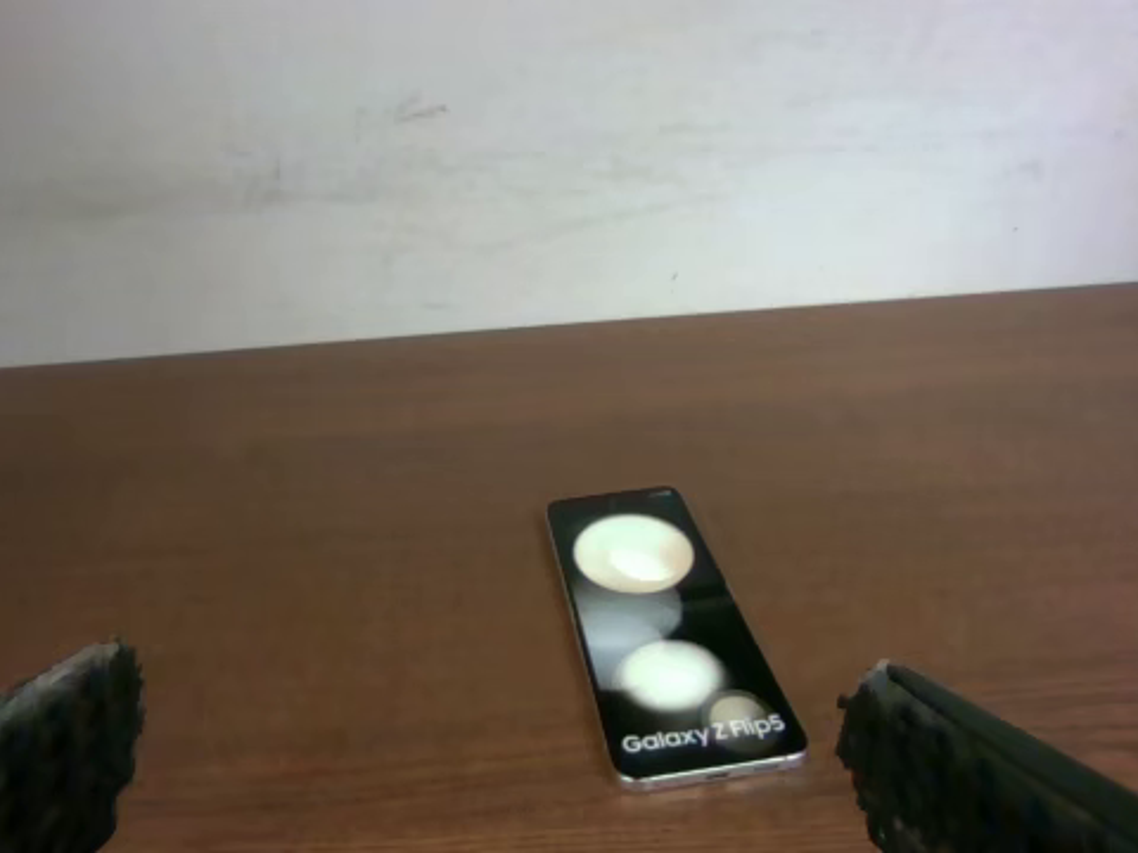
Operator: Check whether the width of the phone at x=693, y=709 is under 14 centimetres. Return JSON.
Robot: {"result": true}
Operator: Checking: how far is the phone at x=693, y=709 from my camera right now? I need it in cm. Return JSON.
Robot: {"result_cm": 28.7}
